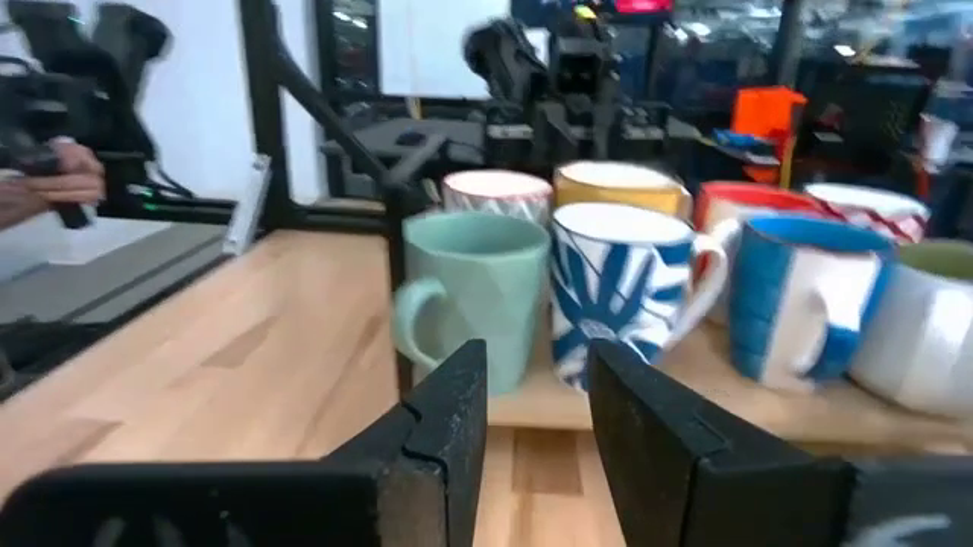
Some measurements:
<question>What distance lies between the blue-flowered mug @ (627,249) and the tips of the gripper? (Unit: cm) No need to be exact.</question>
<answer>17</answer>
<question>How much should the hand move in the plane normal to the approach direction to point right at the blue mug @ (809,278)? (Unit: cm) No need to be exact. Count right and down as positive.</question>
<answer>[17, 4]</answer>
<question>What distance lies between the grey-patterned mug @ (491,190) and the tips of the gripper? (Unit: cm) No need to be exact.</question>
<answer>27</answer>
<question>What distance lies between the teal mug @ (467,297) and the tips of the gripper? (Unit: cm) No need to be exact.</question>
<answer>16</answer>
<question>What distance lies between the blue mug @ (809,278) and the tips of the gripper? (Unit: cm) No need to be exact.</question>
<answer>24</answer>
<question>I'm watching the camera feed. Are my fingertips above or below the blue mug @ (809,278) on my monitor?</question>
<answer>below</answer>
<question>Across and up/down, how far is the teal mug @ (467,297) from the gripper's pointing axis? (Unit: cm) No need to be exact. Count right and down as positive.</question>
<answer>[-3, 5]</answer>
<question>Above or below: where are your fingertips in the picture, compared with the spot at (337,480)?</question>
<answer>above</answer>
